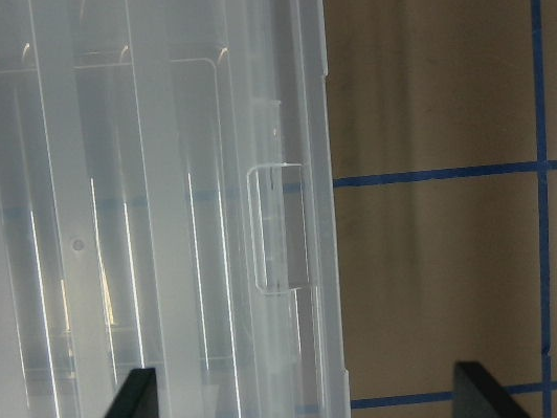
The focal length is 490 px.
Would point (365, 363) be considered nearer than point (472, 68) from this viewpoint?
No

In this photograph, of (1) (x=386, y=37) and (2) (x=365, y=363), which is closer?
(1) (x=386, y=37)

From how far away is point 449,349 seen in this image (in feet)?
1.725

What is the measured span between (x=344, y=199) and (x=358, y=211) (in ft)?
0.061

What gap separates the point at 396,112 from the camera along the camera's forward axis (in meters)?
0.493

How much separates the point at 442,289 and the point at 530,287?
9.3 cm

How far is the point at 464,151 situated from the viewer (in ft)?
1.643

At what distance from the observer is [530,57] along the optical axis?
49.2 centimetres

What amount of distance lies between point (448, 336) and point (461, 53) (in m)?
0.293

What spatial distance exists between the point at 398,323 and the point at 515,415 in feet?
1.365

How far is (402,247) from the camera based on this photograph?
510 millimetres

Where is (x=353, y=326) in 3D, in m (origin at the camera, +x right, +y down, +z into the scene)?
(0.079, 0.124, 0.519)

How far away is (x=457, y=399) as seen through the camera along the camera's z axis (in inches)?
5.73

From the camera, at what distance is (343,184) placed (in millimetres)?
500

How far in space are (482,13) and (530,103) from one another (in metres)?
0.103

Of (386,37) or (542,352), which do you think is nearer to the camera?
(386,37)

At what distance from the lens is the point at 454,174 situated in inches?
19.81

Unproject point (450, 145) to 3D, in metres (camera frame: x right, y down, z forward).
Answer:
(0.175, -0.065, 0.499)

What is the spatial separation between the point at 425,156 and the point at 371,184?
6.2 centimetres

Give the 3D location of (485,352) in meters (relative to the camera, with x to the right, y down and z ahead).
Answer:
(0.220, 0.153, 0.528)

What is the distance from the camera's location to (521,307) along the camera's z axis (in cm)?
52.3
